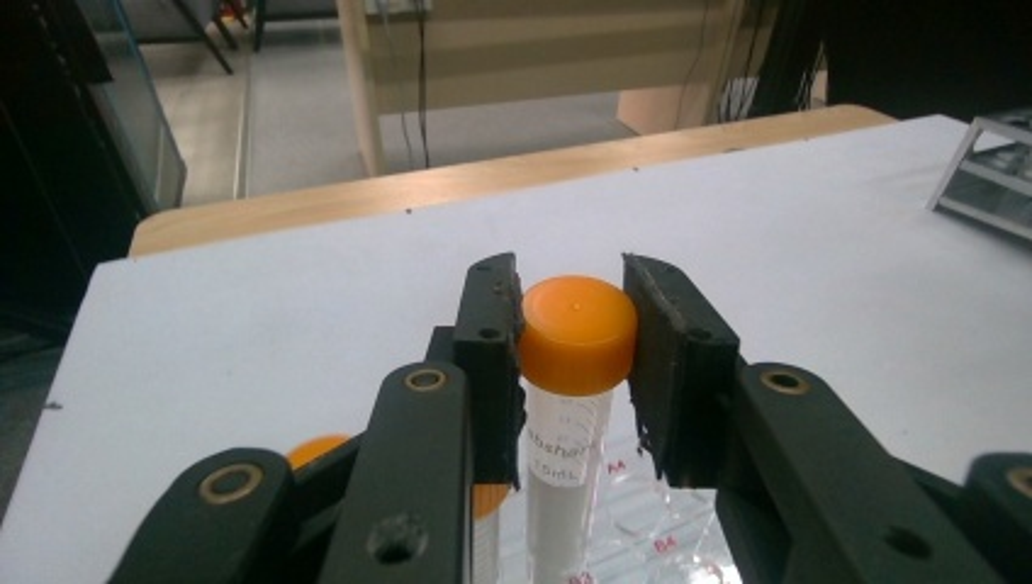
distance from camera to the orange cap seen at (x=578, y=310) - 9.8 centimeters.
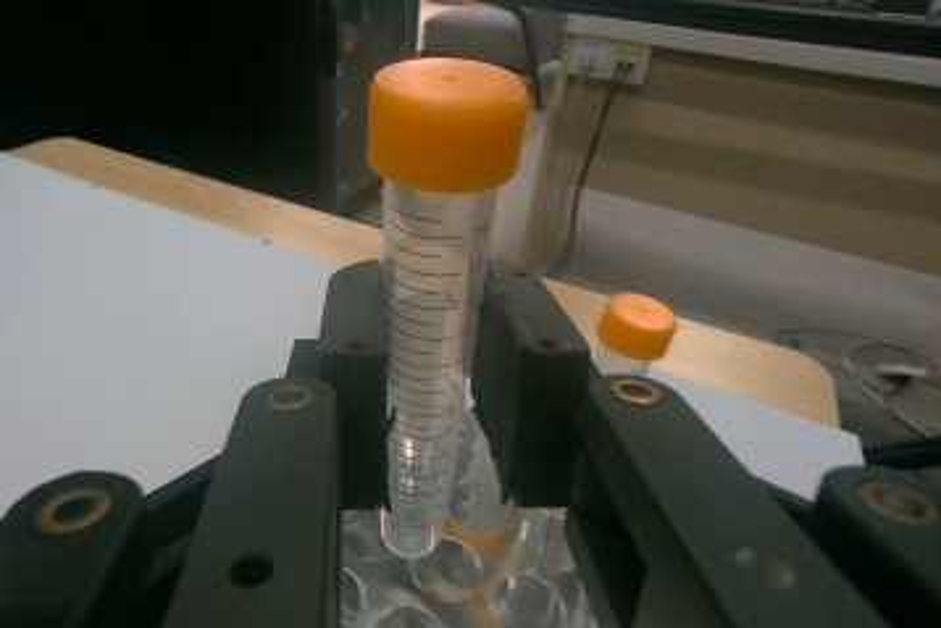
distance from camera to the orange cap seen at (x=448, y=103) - 6.1 centimeters.
